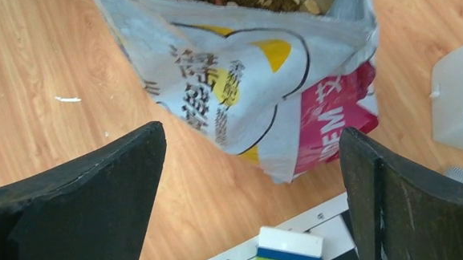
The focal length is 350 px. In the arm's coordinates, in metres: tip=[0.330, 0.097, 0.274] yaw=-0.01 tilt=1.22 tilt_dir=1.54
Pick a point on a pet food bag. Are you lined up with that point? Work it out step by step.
Pet food bag: at (257, 72)
Where the gripper would land if lowered straight down: (252, 183)
Offset right in the picture ≈ 0.003 m
Offset up in the picture ≈ 0.035 m
Picture right, in the arm's axes = (cos(yaw), sin(yaw)) = (cos(-0.01), sin(-0.01)) = (1.000, -0.010)
Picture up, in the arm's axes = (-sin(yaw), cos(yaw)) = (0.010, 1.000)
Move = offset right · picture right + offset up · picture up = 0.003 · (1.000, -0.010) + 0.035 · (0.010, 1.000) = (0.003, 0.035) m
New position = tip + move = (0.330, 0.097) + (0.003, 0.035) = (0.333, 0.132) m
Length of the move = √(0.003² + 0.035²) = 0.035 m
Lined up (within 0.02 m)? 0.035 ≥ 0.02, so no
